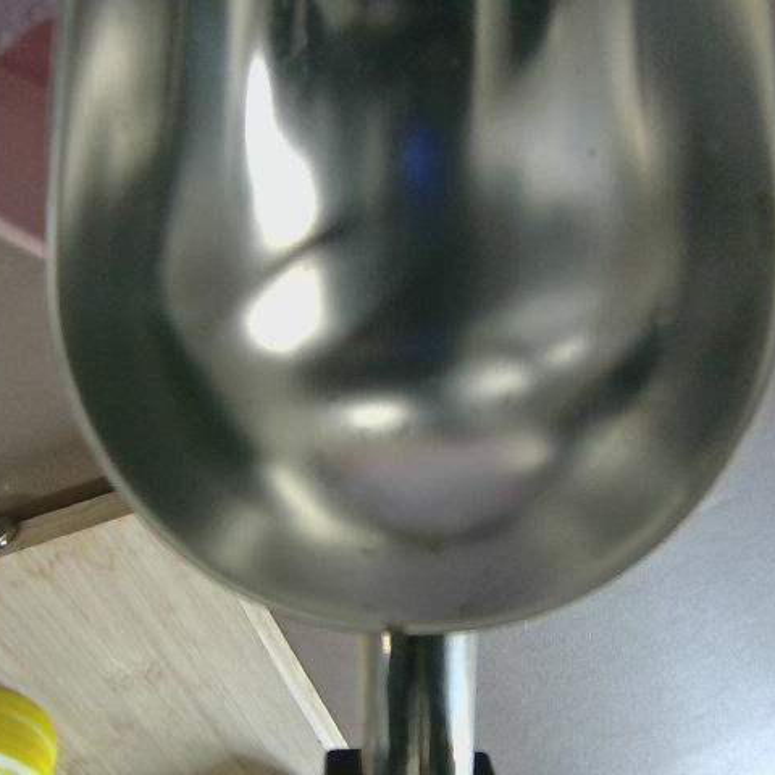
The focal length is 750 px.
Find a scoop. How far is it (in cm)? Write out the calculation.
Pixel: (417, 278)
Edges: (75, 387), (759, 387)
Size in pixels = 759 − 75 = 684 px
Actual size ≈ 10.2 cm
Depth = focal length × actual size / size in pixels = 750 × 10.2 / 684 = 11.2 cm
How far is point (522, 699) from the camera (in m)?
0.337
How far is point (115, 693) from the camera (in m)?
0.280
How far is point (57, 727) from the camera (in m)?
0.287
